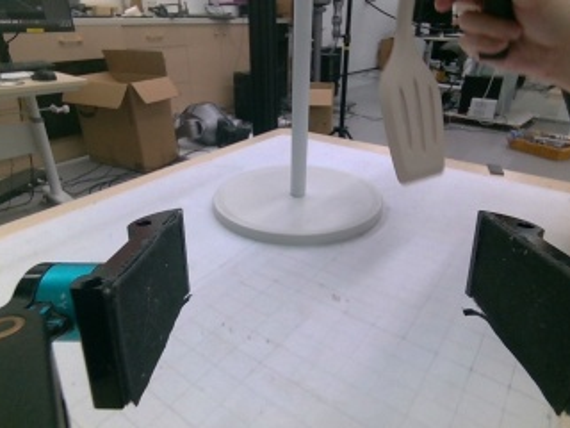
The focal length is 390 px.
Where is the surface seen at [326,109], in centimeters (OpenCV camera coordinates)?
(28.9, -71.6, 265.2)

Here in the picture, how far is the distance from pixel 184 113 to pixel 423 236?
2.472 m

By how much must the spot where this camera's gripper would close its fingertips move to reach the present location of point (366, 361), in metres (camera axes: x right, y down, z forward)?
(0.045, 0.095, 0.154)

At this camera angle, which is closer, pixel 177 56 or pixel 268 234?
pixel 268 234

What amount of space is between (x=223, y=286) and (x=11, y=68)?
172.0 centimetres

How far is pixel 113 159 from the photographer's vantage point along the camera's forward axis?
237.0 cm

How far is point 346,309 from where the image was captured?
31.4cm

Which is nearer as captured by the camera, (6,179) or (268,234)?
(268,234)

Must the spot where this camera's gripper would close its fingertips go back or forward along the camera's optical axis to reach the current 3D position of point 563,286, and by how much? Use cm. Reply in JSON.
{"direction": "back", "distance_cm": 4.4}

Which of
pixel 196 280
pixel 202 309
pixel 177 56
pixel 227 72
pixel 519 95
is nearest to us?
pixel 202 309

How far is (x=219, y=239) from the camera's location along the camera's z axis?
411 mm

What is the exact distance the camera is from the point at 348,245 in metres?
0.400

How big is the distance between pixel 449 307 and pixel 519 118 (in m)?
3.532

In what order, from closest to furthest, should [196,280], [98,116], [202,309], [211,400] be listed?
[211,400], [202,309], [196,280], [98,116]

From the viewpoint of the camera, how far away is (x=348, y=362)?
0.869ft

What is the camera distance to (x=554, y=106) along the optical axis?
3463 millimetres

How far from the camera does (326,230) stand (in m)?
0.403

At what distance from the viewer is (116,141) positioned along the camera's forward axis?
2.283m

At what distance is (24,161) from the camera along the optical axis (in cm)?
211.5

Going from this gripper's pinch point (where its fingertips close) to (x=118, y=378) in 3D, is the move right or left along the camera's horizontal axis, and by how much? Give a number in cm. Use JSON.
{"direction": "left", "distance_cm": 3.9}

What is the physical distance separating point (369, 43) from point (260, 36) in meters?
3.983

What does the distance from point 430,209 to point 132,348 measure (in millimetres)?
457

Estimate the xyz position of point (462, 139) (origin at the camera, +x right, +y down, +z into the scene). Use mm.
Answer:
(1345, -561, 2901)

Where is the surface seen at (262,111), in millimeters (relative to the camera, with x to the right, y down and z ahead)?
(-92, -429, 1623)

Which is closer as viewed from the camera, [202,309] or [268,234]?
[202,309]

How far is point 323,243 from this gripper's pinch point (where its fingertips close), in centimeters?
29.2

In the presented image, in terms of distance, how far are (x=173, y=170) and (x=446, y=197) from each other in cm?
40.2
